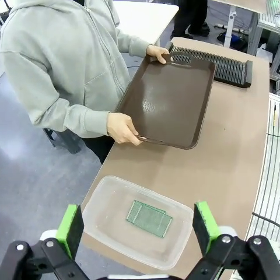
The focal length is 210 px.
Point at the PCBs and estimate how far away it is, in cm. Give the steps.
Pixel: (149, 219)
Edge pixels: (129, 209), (169, 227)
Span in the image = sqrt((169 - 129)**2 + (227 - 209)**2) = 44 px
Real span ~ 15.0 cm
Depth = focal length * real span / span in the image = 210 * 15.0 / 44 = 71.6 cm
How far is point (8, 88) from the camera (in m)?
2.505
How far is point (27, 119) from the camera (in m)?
2.153
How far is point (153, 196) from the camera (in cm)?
65.0
